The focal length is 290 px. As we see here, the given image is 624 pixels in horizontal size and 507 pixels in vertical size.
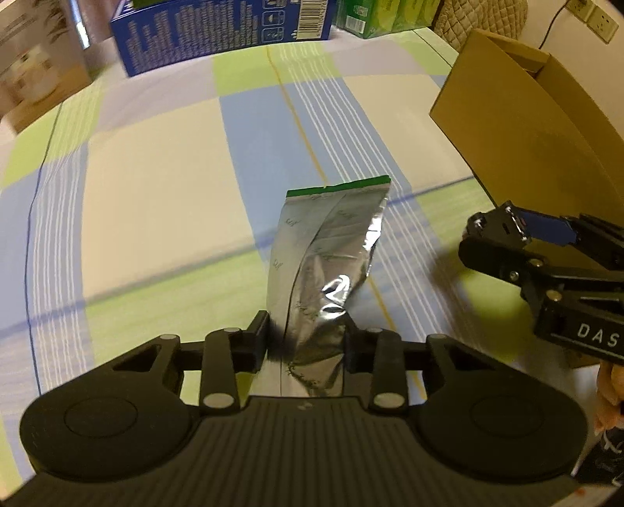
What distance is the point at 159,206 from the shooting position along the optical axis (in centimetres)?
21.4

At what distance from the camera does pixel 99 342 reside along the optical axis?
0.167 metres

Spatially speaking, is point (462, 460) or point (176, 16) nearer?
point (462, 460)

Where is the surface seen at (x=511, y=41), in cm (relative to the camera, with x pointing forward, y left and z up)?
(19.7, -22.7, 22.7)

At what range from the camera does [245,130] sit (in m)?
0.253

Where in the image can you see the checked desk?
(155, 183)

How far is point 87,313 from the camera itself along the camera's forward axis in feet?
0.568

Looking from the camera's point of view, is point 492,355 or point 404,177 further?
point 404,177

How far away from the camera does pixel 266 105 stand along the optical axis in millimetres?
269

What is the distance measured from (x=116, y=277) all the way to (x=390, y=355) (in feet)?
0.653

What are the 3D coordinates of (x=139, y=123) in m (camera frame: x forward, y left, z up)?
(0.245, 0.170, 0.128)

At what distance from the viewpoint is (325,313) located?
128 mm

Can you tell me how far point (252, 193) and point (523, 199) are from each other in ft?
0.825

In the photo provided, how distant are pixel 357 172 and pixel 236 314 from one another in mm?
156

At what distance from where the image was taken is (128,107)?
25.3 cm

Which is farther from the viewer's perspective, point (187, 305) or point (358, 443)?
point (187, 305)

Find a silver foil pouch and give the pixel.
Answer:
(327, 249)

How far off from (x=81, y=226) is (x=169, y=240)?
91mm

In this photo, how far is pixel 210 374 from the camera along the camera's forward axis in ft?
0.232
